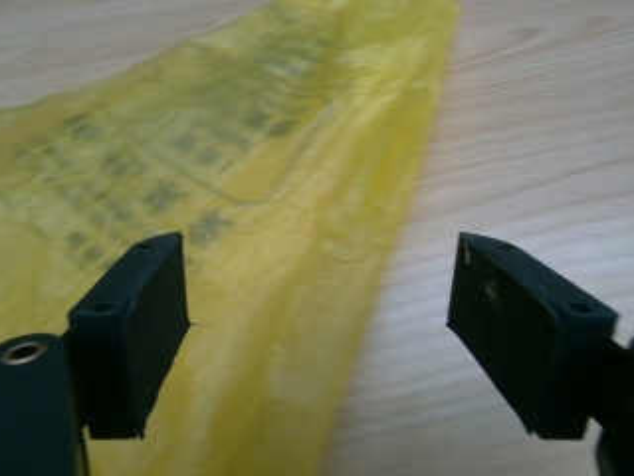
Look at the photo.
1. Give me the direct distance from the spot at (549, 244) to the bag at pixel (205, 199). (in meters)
About 0.13 meters.
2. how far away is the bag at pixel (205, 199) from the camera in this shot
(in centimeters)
About 17 centimeters.
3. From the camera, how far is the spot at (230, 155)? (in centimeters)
About 18 centimeters.
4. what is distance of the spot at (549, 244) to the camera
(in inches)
About 6 inches.
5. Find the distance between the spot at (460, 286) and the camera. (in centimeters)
About 10 centimeters.
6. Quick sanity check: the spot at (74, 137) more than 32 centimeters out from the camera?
No.
